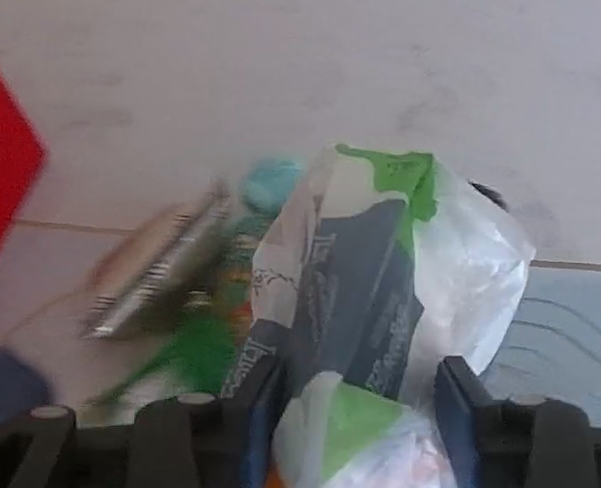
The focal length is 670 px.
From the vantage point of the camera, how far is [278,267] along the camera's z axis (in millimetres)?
144

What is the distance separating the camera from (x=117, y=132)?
43.6 centimetres

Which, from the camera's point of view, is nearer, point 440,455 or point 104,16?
point 440,455

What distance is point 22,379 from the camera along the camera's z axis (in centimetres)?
33.5

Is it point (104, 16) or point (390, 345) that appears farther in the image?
point (104, 16)

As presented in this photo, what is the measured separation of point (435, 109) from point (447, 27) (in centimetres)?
8.3

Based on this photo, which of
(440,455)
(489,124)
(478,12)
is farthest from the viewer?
(478,12)

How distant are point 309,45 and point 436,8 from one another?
0.095 m

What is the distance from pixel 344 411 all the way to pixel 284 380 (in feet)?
0.049

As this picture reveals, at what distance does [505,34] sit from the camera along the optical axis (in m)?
0.419

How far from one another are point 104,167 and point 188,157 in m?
0.058

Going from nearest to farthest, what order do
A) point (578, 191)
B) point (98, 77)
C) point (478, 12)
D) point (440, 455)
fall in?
point (440, 455) → point (578, 191) → point (478, 12) → point (98, 77)

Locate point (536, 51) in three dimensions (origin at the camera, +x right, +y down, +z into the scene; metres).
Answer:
(0.152, -0.125, 0.404)

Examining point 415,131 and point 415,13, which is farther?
point 415,13

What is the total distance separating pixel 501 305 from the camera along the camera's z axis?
138 millimetres

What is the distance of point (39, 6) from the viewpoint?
0.573m

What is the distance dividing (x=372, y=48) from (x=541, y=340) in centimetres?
23.6

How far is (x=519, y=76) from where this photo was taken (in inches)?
15.53

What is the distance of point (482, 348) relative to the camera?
13.4 centimetres

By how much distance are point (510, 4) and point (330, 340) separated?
391 mm

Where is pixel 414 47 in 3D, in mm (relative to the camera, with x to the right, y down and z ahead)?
(75, -131, 428)

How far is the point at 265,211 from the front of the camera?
13.80 inches

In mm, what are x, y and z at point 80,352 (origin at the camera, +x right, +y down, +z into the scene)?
(-116, 57, 339)
